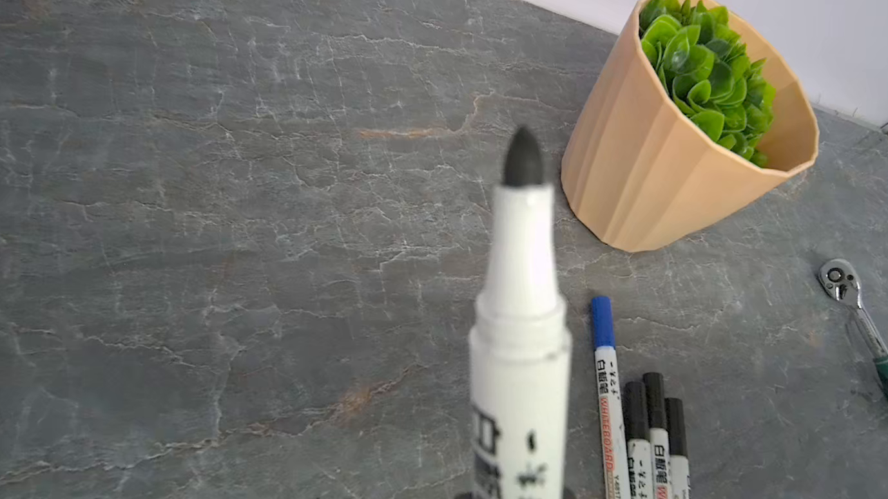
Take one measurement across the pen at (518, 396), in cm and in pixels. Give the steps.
Physical size: about 1.3 cm
Opposite edges: (470, 396), (567, 396)
Apparent size = 567 - 470 = 97 px
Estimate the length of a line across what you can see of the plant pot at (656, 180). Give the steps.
Physical size: about 12.0 cm
Opposite edges: (620, 34), (726, 215)
Apparent size = sqrt((726 - 620)^2 + (215 - 34)^2) = 210 px
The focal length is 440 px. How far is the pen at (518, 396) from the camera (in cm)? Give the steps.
Distance = focal length * physical size / apparent size = 440 * 1.3 / 97 = 5.9 cm
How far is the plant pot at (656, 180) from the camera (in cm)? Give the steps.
Distance = focal length * physical size / apparent size = 440 * 12.0 / 210 = 25.1 cm
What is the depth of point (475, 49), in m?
0.373
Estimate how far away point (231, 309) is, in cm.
22.6
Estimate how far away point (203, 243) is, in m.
0.234
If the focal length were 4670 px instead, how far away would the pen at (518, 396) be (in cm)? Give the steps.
Distance = focal length * physical size / apparent size = 4670 * 1.3 / 97 = 62.6 cm
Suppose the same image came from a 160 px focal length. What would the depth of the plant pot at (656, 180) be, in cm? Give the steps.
Distance = focal length * physical size / apparent size = 160 * 12.0 / 210 = 9.1 cm
